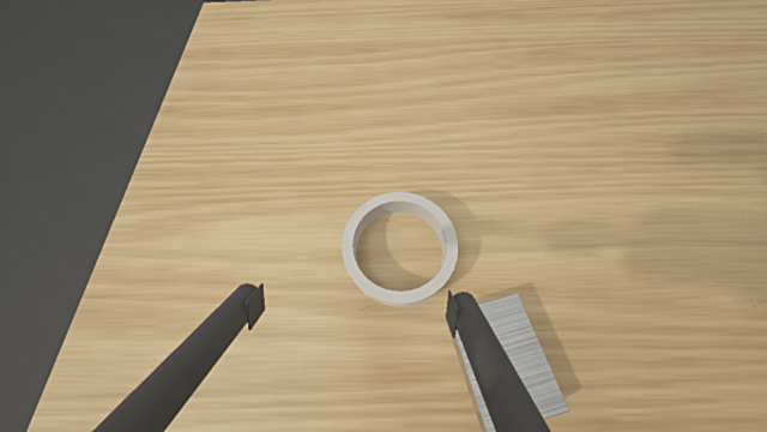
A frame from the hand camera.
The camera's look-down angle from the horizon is 66 deg.
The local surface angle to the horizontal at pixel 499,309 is 0 deg.
